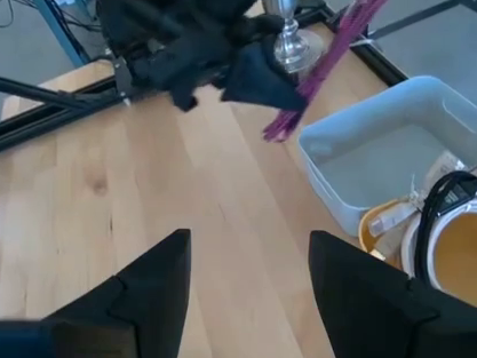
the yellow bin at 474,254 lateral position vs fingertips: Right by 26.1 cm
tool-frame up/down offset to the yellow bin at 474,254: Down by 15.4 cm
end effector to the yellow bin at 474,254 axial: 24.6 cm
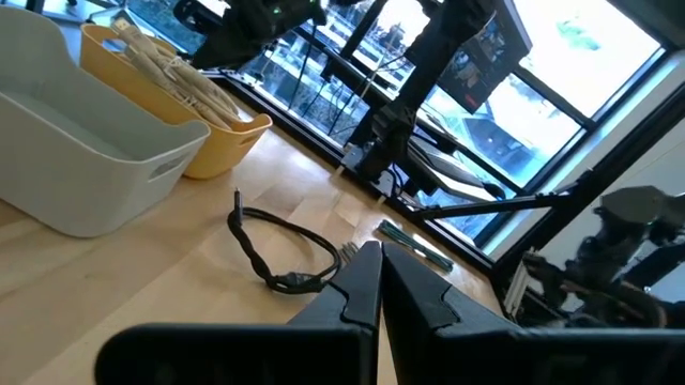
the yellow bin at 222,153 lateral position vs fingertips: Left by 15.2 cm
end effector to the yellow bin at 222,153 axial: 29.0 cm
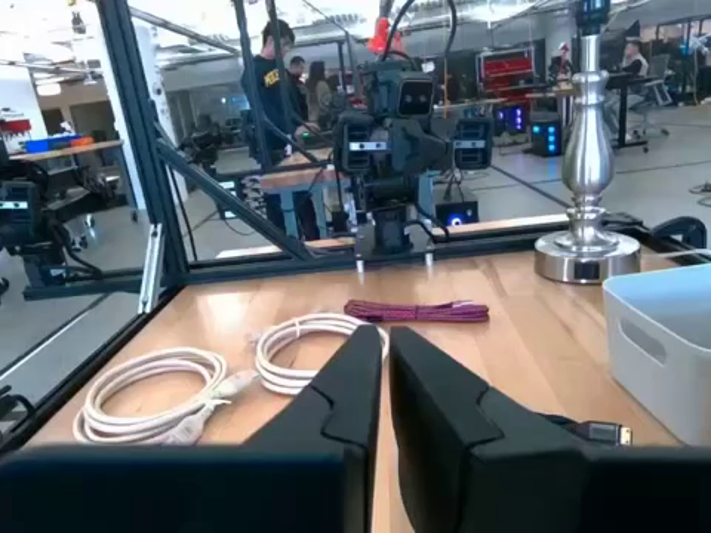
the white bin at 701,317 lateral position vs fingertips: Right by 30.3 cm
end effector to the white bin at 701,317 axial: 27.8 cm
